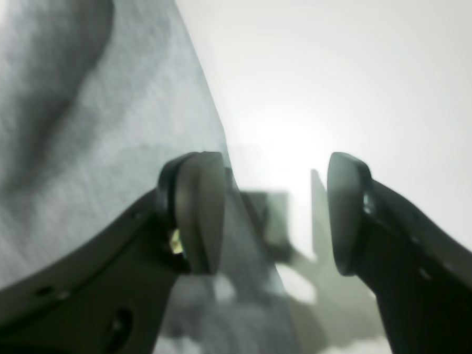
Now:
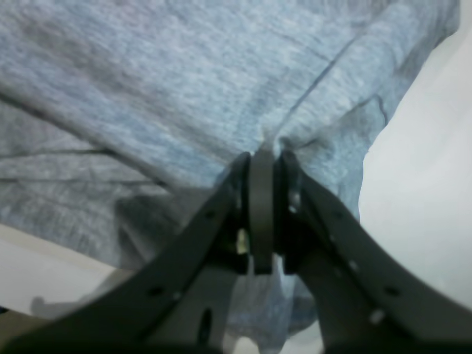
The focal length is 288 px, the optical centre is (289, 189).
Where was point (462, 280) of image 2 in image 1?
out of view
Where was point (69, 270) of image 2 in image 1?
out of view
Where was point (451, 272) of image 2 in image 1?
out of view
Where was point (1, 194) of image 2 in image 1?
out of view
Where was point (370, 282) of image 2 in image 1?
on the gripper
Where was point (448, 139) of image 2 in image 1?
out of view
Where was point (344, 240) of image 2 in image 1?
on the gripper
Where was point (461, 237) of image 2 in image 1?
out of view
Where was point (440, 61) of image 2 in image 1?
out of view
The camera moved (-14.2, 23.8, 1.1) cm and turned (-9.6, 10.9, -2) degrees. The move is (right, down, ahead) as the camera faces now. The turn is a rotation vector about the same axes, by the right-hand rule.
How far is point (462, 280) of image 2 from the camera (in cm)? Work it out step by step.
In image 1: out of view, so can't triangulate
Depth ≈ 21.9 cm
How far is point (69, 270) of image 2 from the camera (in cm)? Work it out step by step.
In image 1: out of view, so can't triangulate
Depth ≈ 15.3 cm
